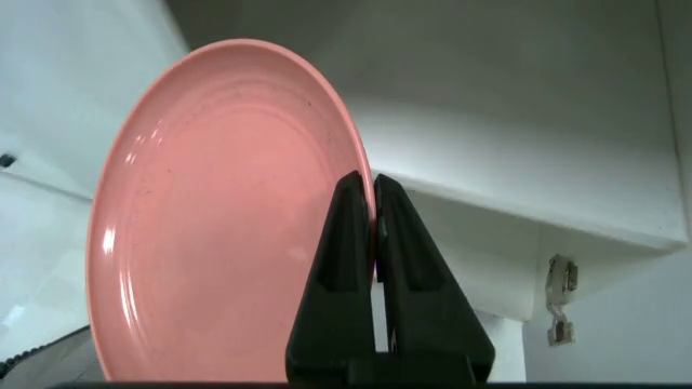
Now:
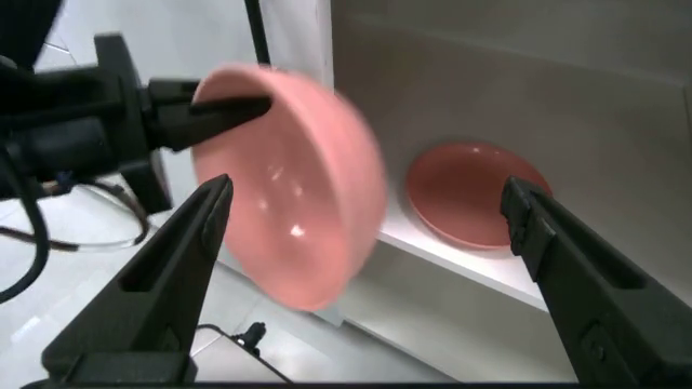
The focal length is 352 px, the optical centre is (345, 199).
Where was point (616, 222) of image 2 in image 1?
[557, 82]
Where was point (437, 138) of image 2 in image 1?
[337, 21]
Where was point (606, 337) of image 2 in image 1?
on the gripper
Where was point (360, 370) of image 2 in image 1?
hidden
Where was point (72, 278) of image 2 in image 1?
out of view
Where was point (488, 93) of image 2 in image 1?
out of view
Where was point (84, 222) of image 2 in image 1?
out of view
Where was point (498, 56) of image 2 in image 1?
out of view
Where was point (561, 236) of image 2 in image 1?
on the gripper
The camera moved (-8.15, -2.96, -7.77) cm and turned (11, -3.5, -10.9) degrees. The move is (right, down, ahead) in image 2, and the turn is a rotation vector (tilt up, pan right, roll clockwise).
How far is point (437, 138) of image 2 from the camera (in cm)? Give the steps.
In image 1: (337, 21)
Lens distortion: small
Without the rotation = (337, 21) rotated by (-11, 3.5, 10.9) degrees = (384, 102)
Shift in x = 384 - 437 = -53 px
Pixels from centre = 384 - 345 = 39 px
Depth = (focal length * move right - pixels from centre * move ahead) / shift = (352 * (-8.15) - 39 * (-7.77)) / (-53) = (-2868.8 - (-303.03)) / (-53) = -2565.77 / (-53) = 48.4 cm
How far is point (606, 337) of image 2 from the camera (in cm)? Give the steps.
In image 1: it moves with the camera, so can't triangulate
Estimated depth: about 7.3 cm
